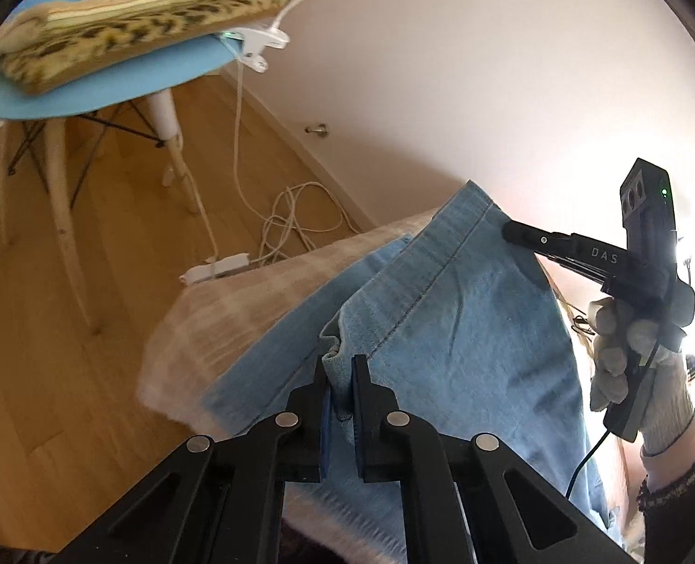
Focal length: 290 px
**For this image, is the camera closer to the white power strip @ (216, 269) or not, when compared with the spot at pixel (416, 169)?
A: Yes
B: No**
A

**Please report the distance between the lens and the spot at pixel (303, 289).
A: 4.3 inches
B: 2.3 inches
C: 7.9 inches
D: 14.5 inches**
C

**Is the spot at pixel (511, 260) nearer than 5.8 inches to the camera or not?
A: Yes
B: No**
B

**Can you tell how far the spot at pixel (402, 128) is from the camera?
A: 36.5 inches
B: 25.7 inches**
B

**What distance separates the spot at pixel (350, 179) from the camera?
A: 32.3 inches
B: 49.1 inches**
A

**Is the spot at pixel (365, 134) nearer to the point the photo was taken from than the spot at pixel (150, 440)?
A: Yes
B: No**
B

